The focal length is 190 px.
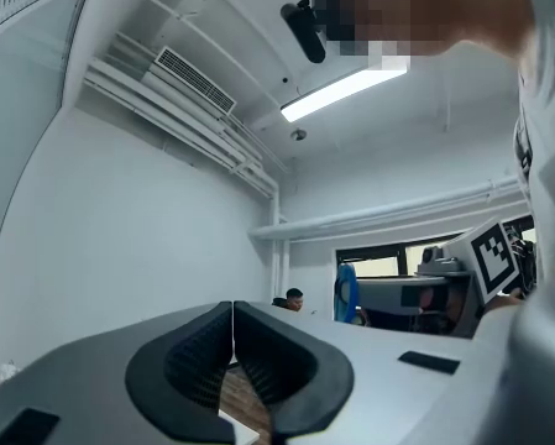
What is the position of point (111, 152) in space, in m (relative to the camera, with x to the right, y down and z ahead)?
(-1.504, -0.662, 1.228)

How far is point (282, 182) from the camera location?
3.146 meters

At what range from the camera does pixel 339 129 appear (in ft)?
7.984

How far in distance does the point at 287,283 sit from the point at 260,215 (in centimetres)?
118.7

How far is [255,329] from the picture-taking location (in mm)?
91

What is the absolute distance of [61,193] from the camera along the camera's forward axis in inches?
32.59

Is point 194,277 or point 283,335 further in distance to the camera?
point 194,277

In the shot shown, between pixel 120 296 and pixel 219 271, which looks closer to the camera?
pixel 120 296

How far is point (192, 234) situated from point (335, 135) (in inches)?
92.31

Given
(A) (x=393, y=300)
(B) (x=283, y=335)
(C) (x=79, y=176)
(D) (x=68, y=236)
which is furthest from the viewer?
(C) (x=79, y=176)

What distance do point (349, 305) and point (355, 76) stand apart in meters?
1.840

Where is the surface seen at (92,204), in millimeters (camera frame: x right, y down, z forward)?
(-1501, -140, 1054)

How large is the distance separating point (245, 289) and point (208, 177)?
5.415 feet

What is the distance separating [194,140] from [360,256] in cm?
263.8

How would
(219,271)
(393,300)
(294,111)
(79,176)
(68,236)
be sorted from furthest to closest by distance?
(219,271) > (294,111) > (79,176) > (68,236) > (393,300)

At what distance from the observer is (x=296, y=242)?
2.968 meters

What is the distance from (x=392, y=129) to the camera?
2394 millimetres

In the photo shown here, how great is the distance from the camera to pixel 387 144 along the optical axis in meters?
2.443

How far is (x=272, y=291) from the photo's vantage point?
2719 mm

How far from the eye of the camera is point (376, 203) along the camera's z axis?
7.755 ft

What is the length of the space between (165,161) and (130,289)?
4.556ft

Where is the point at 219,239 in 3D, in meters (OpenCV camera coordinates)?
(-0.730, 0.218, 2.280)
